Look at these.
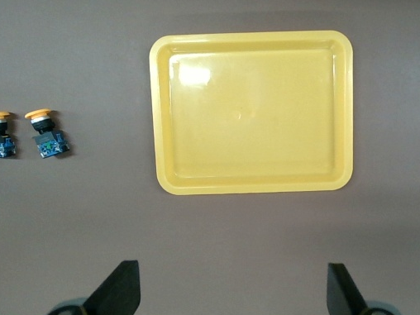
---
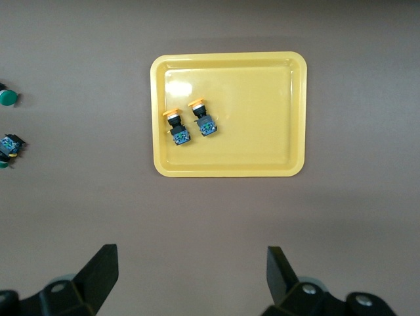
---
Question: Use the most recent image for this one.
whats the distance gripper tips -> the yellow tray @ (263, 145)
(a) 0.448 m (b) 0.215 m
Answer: a

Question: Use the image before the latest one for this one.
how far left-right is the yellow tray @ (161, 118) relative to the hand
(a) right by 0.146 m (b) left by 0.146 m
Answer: b

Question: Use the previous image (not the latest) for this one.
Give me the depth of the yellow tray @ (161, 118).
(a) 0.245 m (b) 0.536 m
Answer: b

